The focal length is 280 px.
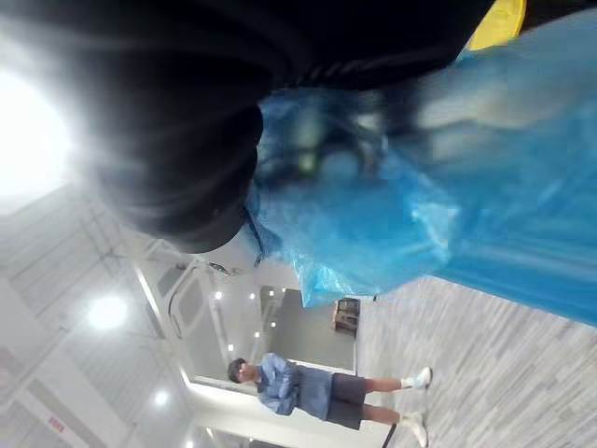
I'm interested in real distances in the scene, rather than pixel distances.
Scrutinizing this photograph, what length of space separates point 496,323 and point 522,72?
1.782 meters

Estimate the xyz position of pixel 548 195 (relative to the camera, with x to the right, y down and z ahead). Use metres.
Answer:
(0.072, -0.010, 0.078)

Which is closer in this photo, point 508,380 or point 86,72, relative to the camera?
point 86,72

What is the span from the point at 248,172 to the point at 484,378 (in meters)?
1.954

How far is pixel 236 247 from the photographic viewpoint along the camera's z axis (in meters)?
0.101

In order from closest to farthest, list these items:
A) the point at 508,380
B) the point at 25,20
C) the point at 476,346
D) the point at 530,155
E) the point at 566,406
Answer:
the point at 25,20 → the point at 530,155 → the point at 566,406 → the point at 508,380 → the point at 476,346

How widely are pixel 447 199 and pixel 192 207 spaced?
8.5 centimetres

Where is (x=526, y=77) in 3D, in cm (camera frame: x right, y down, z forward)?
(6.7, -4.4, 7.9)

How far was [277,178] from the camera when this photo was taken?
0.087 m

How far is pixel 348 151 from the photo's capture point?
82mm

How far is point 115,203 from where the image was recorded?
60mm

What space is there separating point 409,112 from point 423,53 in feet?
0.047

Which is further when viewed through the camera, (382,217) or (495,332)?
(495,332)

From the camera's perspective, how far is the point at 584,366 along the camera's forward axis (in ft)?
2.979

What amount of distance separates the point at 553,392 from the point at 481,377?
552 millimetres

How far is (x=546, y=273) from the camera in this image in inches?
3.37

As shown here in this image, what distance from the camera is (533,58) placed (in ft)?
0.259

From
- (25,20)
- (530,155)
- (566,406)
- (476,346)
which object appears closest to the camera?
(25,20)

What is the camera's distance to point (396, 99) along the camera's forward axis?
0.081 metres

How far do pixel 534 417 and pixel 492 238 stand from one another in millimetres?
1561

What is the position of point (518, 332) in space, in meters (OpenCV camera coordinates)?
(1.045, 0.461, 1.278)

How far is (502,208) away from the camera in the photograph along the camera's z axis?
0.264 ft

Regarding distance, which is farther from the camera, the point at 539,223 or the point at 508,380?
the point at 508,380
